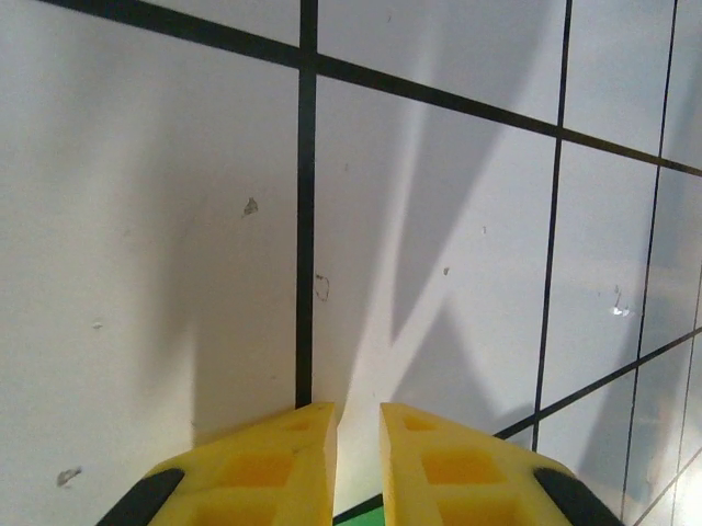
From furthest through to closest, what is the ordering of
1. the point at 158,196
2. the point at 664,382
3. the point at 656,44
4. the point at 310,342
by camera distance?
1. the point at 664,382
2. the point at 656,44
3. the point at 310,342
4. the point at 158,196

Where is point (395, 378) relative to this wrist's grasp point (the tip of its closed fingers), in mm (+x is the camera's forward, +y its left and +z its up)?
(13, -10, 6)

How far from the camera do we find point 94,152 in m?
0.06

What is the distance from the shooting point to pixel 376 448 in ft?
0.35

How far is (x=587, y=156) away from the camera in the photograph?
0.16 metres

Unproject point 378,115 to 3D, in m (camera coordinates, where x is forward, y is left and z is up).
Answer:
(0.094, -0.007, 0.033)

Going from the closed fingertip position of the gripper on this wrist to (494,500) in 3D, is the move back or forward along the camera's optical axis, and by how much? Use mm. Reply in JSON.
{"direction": "back", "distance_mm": 35}

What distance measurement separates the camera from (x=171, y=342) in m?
0.07

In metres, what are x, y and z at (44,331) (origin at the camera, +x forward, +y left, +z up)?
(0.061, 0.043, -0.009)

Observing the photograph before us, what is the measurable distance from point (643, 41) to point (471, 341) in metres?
0.15

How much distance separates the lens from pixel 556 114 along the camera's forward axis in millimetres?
141

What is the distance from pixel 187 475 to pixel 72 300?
0.100 ft

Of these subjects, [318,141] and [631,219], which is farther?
[631,219]

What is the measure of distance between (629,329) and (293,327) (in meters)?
0.19

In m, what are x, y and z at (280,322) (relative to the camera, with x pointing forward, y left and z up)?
(0.085, 0.013, -0.011)

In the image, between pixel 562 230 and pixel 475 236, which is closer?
pixel 475 236

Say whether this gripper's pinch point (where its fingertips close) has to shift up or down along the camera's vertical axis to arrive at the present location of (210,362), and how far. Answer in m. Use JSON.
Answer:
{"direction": "up", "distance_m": 0.017}

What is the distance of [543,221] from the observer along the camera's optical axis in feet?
0.47

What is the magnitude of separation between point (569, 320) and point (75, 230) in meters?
0.16

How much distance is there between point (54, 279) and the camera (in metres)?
0.06

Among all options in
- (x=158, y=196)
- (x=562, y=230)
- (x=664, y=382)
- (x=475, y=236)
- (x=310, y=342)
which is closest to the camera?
(x=158, y=196)

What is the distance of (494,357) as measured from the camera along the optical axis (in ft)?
0.44

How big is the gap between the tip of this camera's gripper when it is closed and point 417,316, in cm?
3.1

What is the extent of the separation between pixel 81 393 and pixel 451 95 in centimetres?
10.0

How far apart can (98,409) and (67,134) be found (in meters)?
0.04

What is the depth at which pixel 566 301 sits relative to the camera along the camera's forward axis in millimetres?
160

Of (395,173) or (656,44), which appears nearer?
(395,173)
